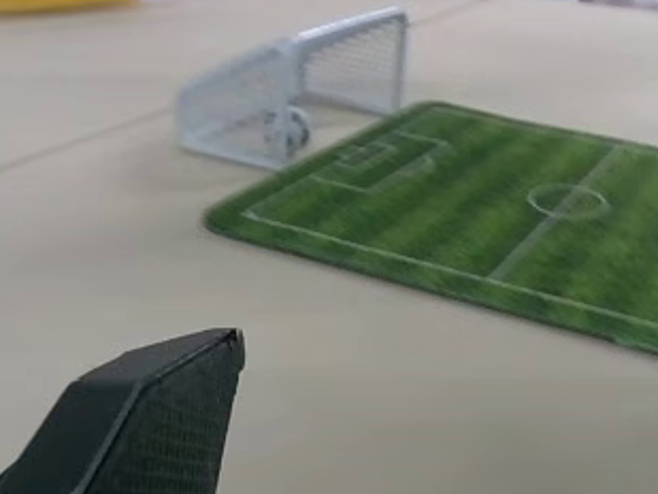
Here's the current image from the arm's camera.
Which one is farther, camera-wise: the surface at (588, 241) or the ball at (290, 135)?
the ball at (290, 135)
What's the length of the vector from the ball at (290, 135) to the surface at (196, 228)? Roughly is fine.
3 in
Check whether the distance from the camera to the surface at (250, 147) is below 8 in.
no
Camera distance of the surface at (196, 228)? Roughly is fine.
13 in
